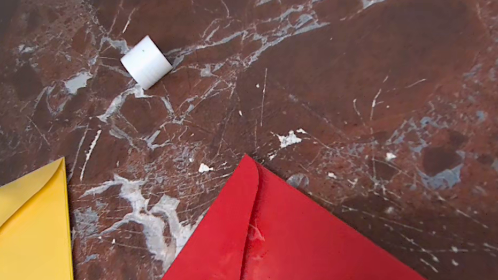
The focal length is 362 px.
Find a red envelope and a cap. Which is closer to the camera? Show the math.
Red envelope: pixel (280, 255), depth ≈ 17.4 cm
Cap: pixel (146, 62), depth ≈ 21.8 cm
Depths: 17.4 < 21.8
Answer: red envelope
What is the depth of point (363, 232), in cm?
17.2
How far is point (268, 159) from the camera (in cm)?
19.8
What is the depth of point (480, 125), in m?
0.18
